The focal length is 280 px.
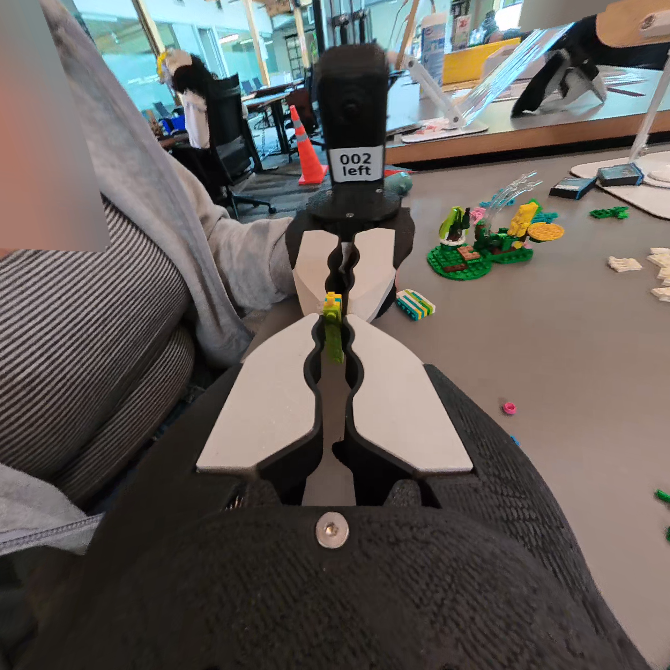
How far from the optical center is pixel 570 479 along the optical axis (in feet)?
0.52

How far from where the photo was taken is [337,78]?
0.533ft

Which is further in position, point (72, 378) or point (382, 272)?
point (72, 378)

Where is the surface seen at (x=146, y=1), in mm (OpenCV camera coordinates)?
(-3019, -5338, 4500)

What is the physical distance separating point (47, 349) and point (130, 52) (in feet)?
21.76

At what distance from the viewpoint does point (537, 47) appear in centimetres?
50.9

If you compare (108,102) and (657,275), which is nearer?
(108,102)

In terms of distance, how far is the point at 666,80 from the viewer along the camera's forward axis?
0.36 m

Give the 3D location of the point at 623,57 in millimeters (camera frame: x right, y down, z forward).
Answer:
(919, -884, 894)

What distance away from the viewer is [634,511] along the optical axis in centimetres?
14.4

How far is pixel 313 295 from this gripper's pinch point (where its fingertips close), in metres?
0.02

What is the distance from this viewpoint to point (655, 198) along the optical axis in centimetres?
35.3

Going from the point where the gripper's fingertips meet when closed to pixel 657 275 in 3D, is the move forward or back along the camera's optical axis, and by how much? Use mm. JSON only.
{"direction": "forward", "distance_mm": 118}

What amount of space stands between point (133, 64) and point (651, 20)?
6457 mm

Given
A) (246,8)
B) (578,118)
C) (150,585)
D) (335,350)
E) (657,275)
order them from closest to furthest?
(150,585)
(335,350)
(657,275)
(578,118)
(246,8)

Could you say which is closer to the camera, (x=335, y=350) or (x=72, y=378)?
(x=335, y=350)

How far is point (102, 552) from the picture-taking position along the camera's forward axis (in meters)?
0.05

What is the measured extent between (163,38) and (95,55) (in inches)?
278.28

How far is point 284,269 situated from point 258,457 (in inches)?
10.18

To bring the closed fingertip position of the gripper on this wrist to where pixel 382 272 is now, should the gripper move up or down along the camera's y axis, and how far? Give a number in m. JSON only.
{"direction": "up", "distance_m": 0.029}

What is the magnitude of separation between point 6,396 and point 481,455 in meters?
0.25

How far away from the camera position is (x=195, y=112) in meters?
1.86

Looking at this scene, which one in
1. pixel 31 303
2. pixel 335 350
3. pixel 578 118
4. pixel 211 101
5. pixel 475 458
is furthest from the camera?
pixel 211 101

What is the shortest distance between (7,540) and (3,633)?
0.308 ft

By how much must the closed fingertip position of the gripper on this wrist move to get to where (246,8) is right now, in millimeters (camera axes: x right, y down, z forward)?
(-1570, -5793, 4845)

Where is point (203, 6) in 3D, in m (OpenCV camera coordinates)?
(-2.316, -5.791, 4.955)

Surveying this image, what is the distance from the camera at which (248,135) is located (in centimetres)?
272.1
